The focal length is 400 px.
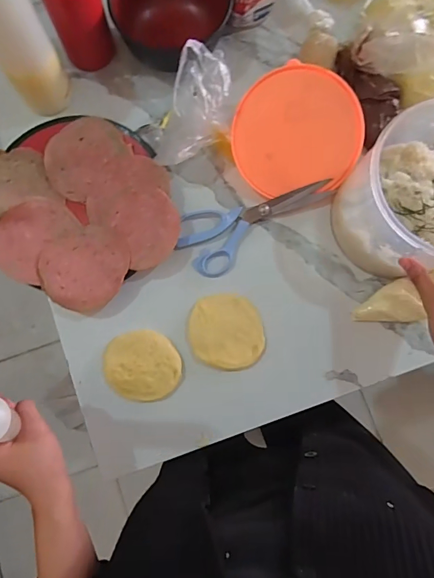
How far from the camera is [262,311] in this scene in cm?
49.3

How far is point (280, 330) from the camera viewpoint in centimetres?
49.0

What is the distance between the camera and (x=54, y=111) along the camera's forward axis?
50.9cm

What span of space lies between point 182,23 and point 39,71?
0.631 feet

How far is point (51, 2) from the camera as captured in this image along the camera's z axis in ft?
1.353

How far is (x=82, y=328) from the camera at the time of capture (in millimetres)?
471

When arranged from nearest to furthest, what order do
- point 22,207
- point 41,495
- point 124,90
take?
point 41,495 → point 22,207 → point 124,90

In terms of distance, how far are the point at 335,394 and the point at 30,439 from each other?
0.325m

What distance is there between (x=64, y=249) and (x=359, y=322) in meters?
0.363

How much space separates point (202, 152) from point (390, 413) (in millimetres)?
1200

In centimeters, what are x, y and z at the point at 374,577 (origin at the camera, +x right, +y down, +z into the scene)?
(8.1, 14.9, 21.5)

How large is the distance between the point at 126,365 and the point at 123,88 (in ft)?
1.179

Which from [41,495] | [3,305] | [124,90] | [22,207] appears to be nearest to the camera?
[41,495]

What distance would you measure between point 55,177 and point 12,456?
32.3cm

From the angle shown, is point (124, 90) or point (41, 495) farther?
point (124, 90)

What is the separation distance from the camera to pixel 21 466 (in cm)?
33.0

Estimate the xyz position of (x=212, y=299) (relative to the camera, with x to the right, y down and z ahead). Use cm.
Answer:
(-0.6, 1.3, 47.1)

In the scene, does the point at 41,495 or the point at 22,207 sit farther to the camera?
the point at 22,207

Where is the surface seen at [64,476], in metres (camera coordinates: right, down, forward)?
(-0.135, 0.165, 0.350)

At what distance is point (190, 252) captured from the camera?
489mm

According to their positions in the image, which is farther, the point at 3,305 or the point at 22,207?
the point at 3,305

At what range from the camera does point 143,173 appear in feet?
1.536

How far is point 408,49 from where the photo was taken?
1.498ft
